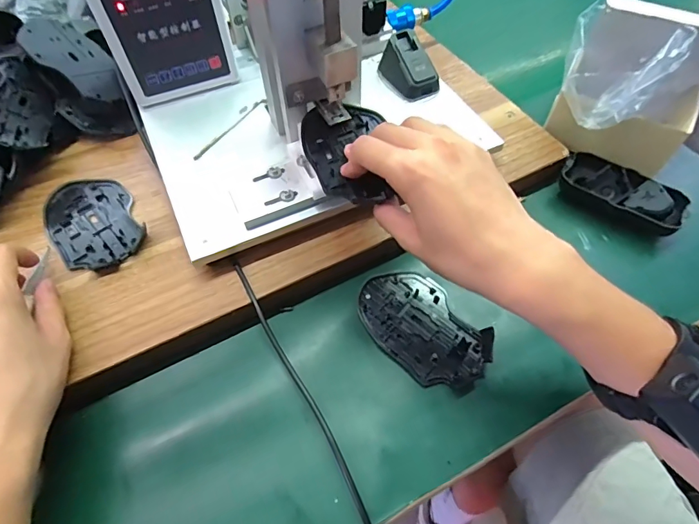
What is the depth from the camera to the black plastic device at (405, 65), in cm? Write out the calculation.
Edge pixels: (393, 33), (430, 96)
Physical size across the view ~ 7.5 cm
Size in the image = sqrt((430 - 393)**2 + (96 - 33)**2) = 73 px
Focal length ~ 430 px
Distance = focal length * physical size / size in the image = 430 * 7.5 / 73 = 44.2 cm
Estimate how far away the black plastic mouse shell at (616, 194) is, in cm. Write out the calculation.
Edge pixels: (562, 168), (682, 221)
Physical size across the view ~ 12.8 cm
Size in the image = sqrt((682 - 562)**2 + (221 - 168)**2) = 131 px
Distance = focal length * physical size / size in the image = 430 * 12.8 / 131 = 42.0 cm
